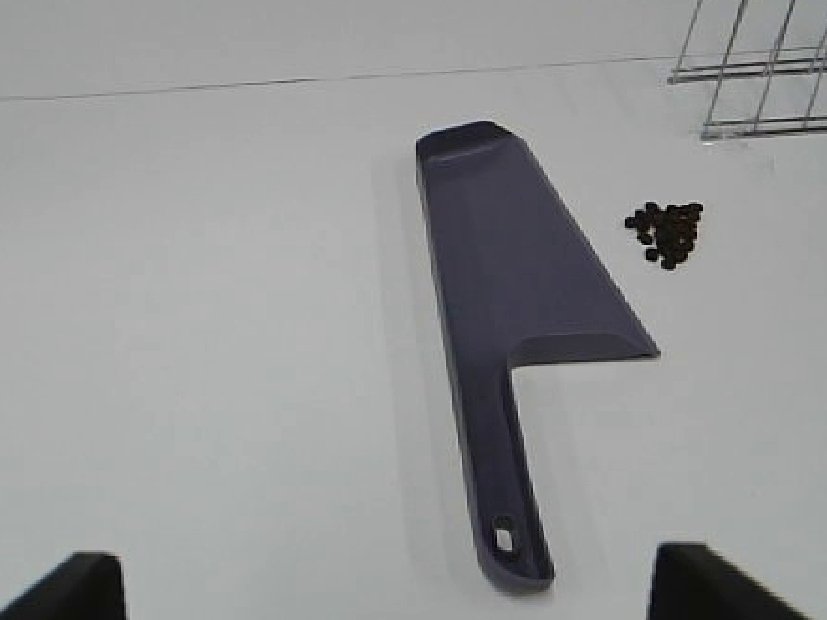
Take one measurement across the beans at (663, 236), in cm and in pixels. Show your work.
Actual size ≈ 3.6 cm
Edges: (635, 236), (696, 236)
Apparent size = 696 - 635 = 61 px
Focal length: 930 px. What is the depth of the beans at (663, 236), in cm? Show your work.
Distance = focal length × actual size / apparent size = 930 × 3.6 / 61 = 54.9 cm
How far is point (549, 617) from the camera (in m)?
0.40
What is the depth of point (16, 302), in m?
0.53
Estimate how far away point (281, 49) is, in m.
0.71
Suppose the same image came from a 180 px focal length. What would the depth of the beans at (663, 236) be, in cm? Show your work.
Distance = focal length × actual size / apparent size = 180 × 3.6 / 61 = 10.6 cm
